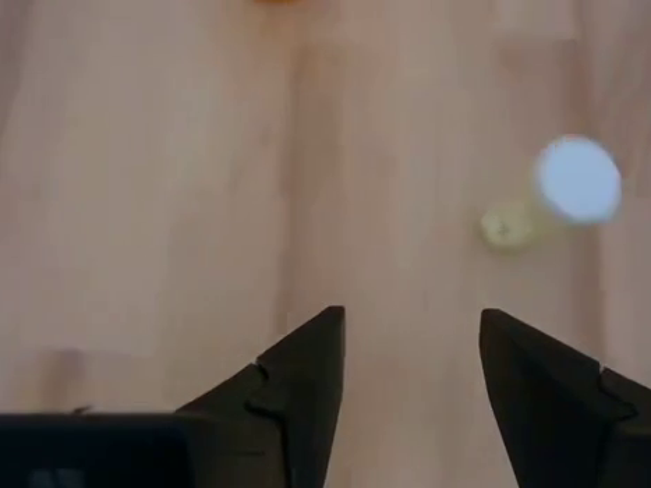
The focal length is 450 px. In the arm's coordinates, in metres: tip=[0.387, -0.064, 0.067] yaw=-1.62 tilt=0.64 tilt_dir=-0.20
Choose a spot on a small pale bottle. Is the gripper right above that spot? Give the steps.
Small pale bottle: at (573, 190)
Going straight down, the gripper lands at: (385, 354)
Gap right in the image ≈ 0.049 m
Gap up in the image ≈ 0.044 m
Image right, in the arm's axes = (cos(yaw), sin(yaw)) = (cos(-1.62), sin(-1.62)) = (-0.049, -0.999)
Image up, in the arm's axes = (-sin(yaw), cos(yaw)) = (0.999, -0.049)
Move = gap right × image right + gap up × image up = 0.049 × (-0.049, -0.999) + 0.044 × (0.999, -0.049) = (0.042, -0.051) m
Target = tip + move = (0.387, -0.064) + (0.042, -0.051) = (0.429, -0.115) m
Length of the move = √(0.042² + (-0.051)²) = 0.066 m
Lined up (within 0.02 m)? 0.066 ≥ 0.02, so no
